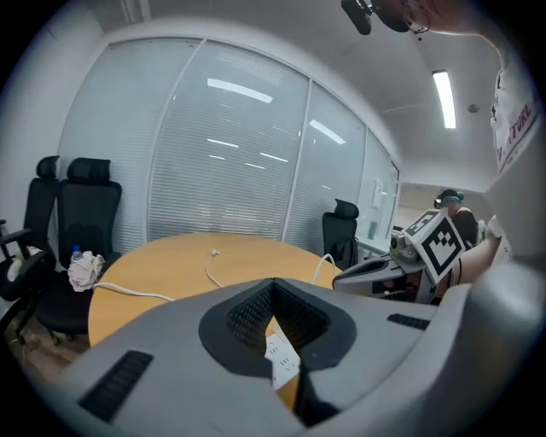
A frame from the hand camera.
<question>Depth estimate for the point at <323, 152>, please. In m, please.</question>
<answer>1.132m</answer>
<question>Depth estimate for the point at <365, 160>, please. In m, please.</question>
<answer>1.461m</answer>
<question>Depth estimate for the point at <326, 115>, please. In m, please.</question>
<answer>1.063m</answer>
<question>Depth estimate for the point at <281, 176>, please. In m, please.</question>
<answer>1.004m</answer>
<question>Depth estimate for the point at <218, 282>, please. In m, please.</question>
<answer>0.370m</answer>
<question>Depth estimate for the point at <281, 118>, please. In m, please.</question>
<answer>0.899m</answer>
